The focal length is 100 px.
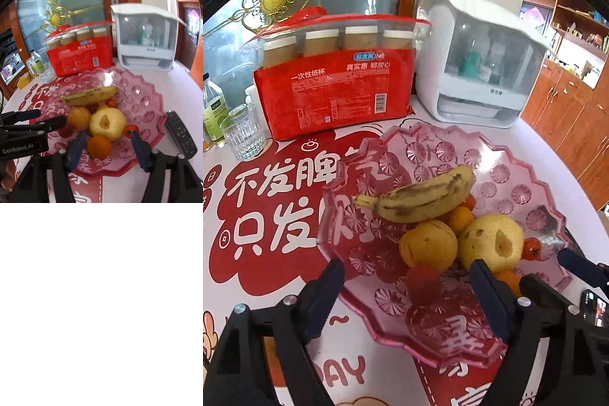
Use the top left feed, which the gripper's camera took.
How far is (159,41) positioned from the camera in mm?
272

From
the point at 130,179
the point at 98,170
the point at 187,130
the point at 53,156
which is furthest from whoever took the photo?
the point at 187,130

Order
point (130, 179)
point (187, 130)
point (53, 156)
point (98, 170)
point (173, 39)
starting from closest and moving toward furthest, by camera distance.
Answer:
point (53, 156)
point (98, 170)
point (130, 179)
point (187, 130)
point (173, 39)

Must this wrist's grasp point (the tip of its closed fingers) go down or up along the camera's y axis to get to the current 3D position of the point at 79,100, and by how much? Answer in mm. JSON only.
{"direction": "up", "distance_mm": 48}

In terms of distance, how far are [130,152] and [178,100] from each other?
251 mm

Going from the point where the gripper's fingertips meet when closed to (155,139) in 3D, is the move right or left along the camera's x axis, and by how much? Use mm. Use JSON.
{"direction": "right", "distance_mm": 69}

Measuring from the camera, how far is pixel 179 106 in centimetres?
22.3

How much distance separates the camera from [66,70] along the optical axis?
0.41 metres

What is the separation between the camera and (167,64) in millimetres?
331

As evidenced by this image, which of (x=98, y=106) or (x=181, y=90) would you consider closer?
(x=98, y=106)

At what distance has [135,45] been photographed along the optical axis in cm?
30.1

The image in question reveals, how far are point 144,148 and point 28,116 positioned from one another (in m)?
0.20

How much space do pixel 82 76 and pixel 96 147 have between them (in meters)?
0.21

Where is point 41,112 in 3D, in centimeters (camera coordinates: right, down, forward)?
(-14.6, 2.4, 19.6)

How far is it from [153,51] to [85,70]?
30.5cm

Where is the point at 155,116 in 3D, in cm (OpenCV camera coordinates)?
(10.1, 2.7, 15.9)

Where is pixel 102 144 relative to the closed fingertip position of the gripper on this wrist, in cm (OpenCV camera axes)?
(-0.9, 2.2, 1.2)

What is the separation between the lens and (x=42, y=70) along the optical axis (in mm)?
513

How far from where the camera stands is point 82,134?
106 millimetres

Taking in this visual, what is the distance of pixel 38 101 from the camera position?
34.5 centimetres

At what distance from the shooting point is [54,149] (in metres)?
0.14

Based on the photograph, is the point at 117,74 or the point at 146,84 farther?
the point at 117,74

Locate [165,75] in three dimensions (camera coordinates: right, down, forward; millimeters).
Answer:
(277, -120, 340)

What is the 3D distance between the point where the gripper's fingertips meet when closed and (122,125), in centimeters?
4.4

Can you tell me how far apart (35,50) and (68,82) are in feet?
1.80

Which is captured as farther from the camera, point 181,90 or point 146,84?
point 181,90

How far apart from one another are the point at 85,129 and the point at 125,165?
0.12m
